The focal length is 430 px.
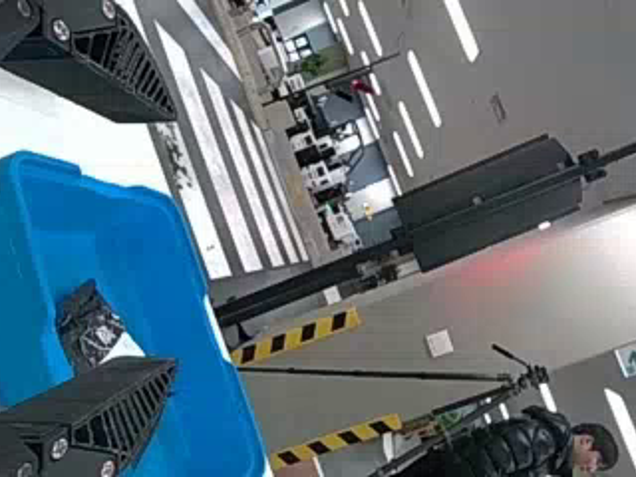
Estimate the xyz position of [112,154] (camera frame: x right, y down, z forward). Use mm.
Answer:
(-268, -110, 568)

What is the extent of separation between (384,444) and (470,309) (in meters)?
0.928

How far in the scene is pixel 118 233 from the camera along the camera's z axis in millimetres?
473

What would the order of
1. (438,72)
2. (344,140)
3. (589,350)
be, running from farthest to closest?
(344,140)
(438,72)
(589,350)

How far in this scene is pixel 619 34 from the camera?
2.375m

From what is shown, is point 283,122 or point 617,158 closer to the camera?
point 617,158

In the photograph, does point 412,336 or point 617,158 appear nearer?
point 617,158

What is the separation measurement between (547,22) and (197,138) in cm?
278.7

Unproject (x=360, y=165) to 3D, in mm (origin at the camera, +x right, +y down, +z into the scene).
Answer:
(1007, -1705, 10109)

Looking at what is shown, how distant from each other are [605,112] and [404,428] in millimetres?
2377

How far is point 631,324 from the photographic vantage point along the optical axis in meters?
2.256

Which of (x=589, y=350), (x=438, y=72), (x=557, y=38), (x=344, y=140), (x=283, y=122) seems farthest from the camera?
(x=344, y=140)

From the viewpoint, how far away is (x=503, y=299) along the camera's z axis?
2.355 metres

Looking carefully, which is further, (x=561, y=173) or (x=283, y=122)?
(x=283, y=122)

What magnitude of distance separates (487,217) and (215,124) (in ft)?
10.702

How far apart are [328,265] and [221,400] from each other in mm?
1288

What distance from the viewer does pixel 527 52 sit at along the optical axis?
3464 millimetres

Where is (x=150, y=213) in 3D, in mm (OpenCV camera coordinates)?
(-184, -27, 479)

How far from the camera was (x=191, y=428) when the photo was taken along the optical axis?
0.469m

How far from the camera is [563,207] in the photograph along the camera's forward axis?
5.676ft

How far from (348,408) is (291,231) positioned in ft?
12.801

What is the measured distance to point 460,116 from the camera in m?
5.722

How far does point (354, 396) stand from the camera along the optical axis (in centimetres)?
246.4
